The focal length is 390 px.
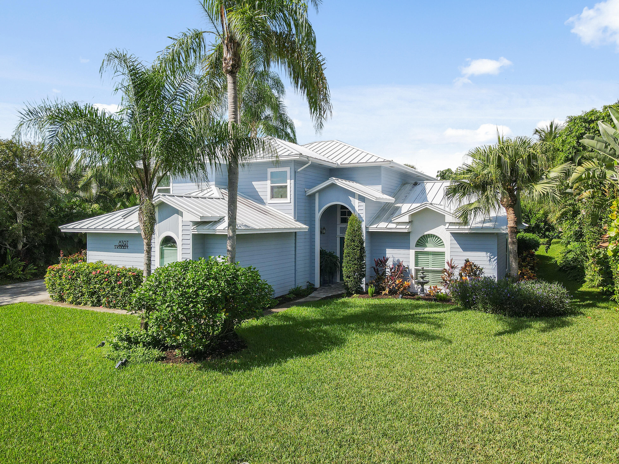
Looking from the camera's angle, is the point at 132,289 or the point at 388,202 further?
the point at 388,202

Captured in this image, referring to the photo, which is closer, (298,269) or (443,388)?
(443,388)

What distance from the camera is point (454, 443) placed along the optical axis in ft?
16.6

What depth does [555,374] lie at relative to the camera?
7.27 meters

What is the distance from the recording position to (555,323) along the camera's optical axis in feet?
35.2

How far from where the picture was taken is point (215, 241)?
1316 cm

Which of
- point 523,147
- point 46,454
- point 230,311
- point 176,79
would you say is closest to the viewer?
point 46,454

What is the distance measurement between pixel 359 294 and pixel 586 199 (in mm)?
8138

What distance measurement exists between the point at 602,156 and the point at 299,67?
8418 millimetres

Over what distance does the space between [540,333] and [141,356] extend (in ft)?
31.0

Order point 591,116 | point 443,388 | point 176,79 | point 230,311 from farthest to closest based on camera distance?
point 591,116 > point 176,79 > point 230,311 > point 443,388

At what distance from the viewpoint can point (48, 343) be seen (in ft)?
30.5

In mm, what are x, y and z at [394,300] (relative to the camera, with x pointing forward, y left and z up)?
(14352, -3099, -2491)

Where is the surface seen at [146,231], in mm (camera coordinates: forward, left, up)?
(9359, 3864, 22)

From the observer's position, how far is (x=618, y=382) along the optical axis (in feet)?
22.8

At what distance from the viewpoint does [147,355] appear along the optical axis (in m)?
8.20

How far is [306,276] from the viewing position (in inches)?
671

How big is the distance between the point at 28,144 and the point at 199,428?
777 inches

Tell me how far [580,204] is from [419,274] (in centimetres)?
605

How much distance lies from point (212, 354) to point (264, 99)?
16832mm

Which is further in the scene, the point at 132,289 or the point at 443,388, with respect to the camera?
the point at 132,289

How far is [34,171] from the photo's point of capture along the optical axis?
762 inches

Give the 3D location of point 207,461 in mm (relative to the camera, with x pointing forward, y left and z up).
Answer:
(4727, 1229, -2758)
